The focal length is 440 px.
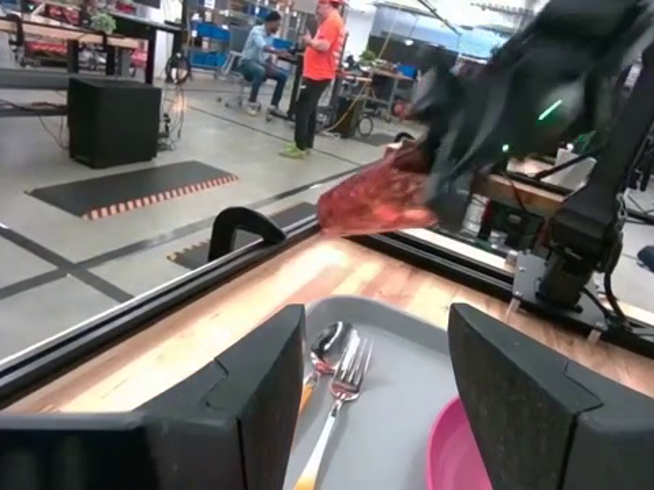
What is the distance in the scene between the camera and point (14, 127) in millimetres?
3476

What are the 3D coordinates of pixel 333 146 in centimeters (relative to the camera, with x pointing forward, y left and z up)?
(532.2, -7.9, 118.7)

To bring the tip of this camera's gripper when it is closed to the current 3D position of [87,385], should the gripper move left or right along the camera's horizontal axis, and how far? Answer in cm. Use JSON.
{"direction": "left", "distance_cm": 19.1}

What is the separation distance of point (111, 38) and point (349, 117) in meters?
2.811

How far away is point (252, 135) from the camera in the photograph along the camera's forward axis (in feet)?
16.405

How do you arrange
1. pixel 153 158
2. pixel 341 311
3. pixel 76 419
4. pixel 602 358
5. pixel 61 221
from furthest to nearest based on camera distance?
pixel 153 158 > pixel 61 221 > pixel 602 358 > pixel 341 311 > pixel 76 419

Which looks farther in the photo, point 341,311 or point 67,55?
point 67,55

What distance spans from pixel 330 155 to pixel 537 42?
4681 mm

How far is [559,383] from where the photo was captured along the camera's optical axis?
0.215 ft

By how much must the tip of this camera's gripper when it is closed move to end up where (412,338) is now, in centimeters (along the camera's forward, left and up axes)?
(36.1, -7.8, -8.0)

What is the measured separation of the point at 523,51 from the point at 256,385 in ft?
1.063

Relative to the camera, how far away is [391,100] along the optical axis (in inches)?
208.14

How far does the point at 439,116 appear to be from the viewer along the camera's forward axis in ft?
1.200

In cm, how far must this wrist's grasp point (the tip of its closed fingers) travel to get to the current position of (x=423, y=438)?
28.5

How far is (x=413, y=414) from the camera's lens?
37.1 cm

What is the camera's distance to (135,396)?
1.084 feet

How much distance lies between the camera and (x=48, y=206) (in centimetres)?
244.3

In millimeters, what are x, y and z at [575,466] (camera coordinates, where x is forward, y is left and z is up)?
(59, -34, -30)

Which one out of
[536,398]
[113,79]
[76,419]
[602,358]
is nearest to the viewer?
[76,419]

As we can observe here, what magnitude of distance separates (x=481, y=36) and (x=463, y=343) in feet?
17.626

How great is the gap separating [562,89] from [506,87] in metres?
0.037

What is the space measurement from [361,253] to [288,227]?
0.379 ft

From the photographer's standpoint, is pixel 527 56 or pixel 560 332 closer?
pixel 527 56

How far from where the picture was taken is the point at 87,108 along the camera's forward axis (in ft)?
9.725

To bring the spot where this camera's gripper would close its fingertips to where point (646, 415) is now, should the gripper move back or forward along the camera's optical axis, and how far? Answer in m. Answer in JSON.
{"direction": "back", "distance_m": 0.053}

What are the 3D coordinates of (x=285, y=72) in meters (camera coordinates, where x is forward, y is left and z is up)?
(5.192, 0.482, 2.018)

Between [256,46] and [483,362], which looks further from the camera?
[256,46]
